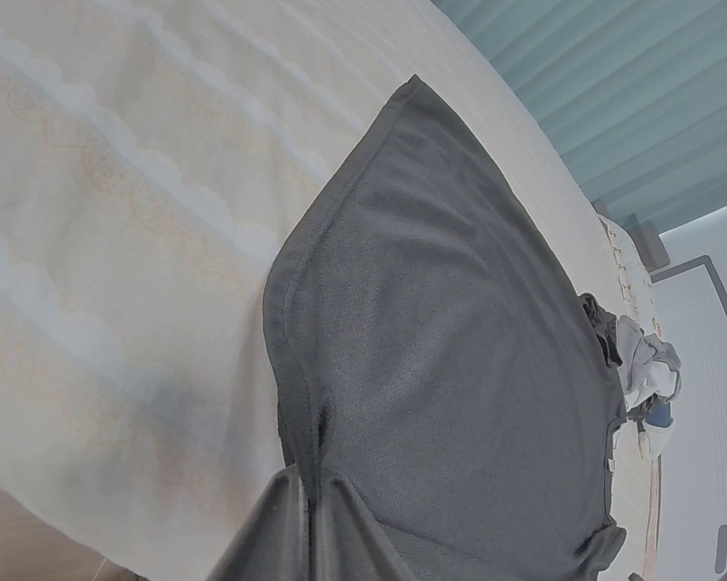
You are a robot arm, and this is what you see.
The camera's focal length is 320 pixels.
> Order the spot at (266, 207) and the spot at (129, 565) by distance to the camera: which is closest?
the spot at (129, 565)
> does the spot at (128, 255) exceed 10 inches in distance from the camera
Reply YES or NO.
NO
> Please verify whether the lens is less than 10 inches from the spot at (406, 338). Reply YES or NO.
YES
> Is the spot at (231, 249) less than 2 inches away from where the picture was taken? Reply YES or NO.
NO
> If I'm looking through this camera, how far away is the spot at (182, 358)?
I'd estimate 4.1 inches.
